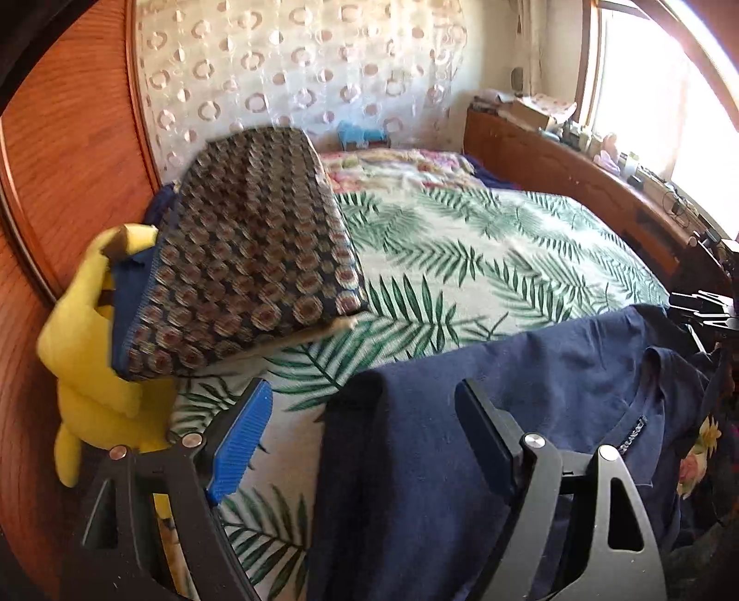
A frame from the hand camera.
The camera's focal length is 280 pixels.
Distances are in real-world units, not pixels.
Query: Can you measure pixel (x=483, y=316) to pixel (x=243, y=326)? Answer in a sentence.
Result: Taking depth into account, pixel (x=483, y=316) and pixel (x=243, y=326) are 17.6cm apart.
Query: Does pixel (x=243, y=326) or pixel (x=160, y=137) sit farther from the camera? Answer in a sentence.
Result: Looking at pixel (x=243, y=326) and pixel (x=160, y=137), the one further back is pixel (x=160, y=137).
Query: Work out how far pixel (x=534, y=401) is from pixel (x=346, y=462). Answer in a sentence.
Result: The actual distance between pixel (x=534, y=401) and pixel (x=346, y=462) is close to 13.1cm.
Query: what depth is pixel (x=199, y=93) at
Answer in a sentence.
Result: The z-distance from the camera to pixel (x=199, y=93) is 116.3cm.
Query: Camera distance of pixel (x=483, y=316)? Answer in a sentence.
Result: The distance between the lens and pixel (x=483, y=316) is 21.6cm.
